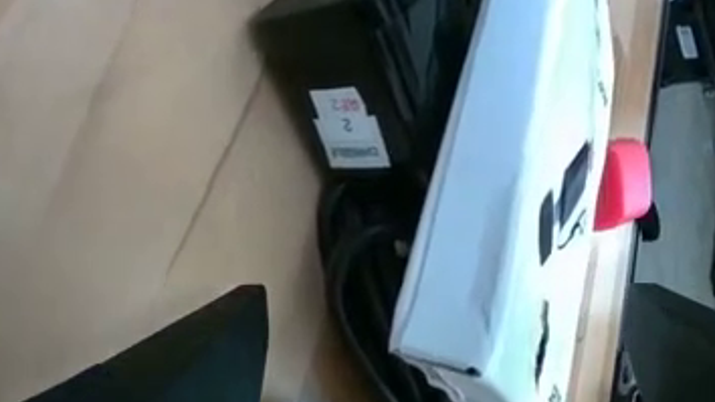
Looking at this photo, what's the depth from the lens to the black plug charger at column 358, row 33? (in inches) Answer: Roughly 4.6 in from the viewpoint.
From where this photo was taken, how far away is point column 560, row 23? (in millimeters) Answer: Maybe 125 mm.
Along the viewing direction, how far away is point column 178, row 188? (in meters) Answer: It's 0.117 m away.
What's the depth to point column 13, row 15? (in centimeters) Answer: Approximately 9.4 cm.
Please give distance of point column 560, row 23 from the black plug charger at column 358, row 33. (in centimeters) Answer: Just about 4.1 cm.
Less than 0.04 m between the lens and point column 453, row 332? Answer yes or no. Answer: no
